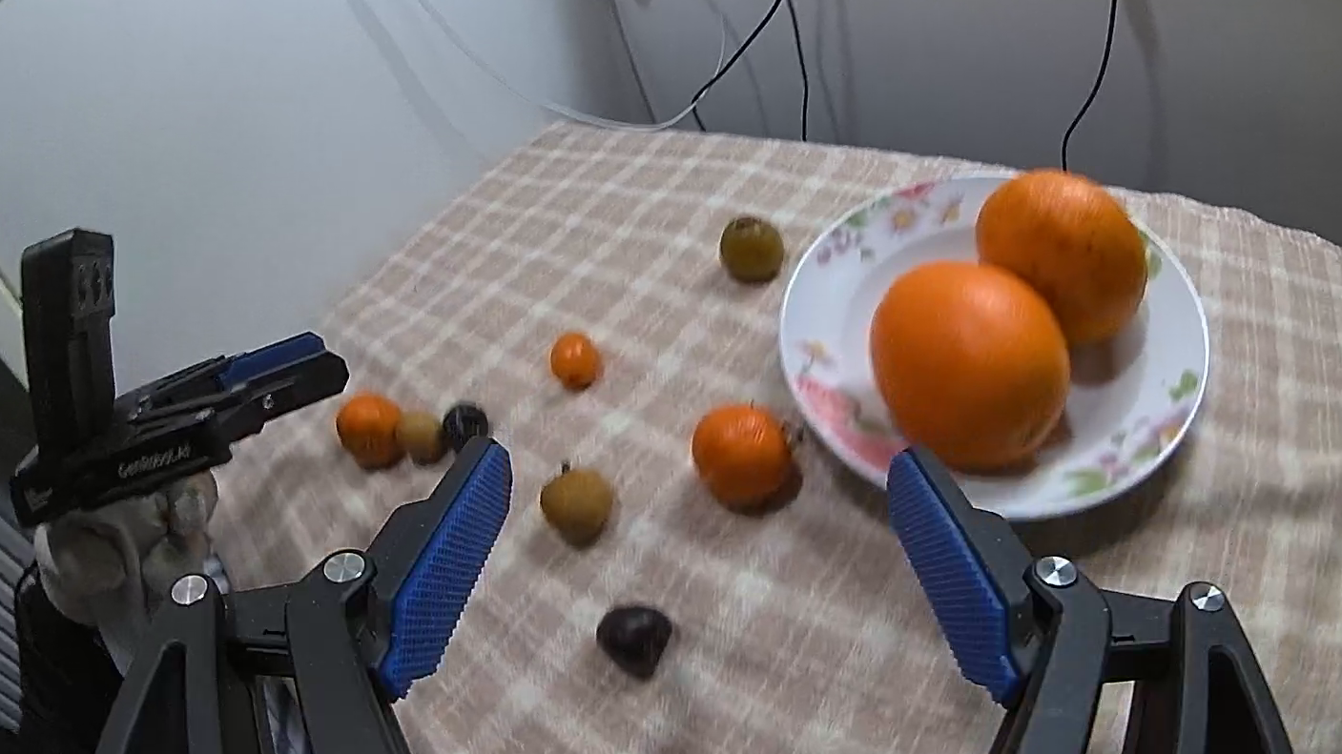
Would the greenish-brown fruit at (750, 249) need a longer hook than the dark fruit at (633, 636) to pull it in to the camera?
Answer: Yes
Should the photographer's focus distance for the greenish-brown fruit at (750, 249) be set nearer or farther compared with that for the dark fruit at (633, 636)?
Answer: Farther
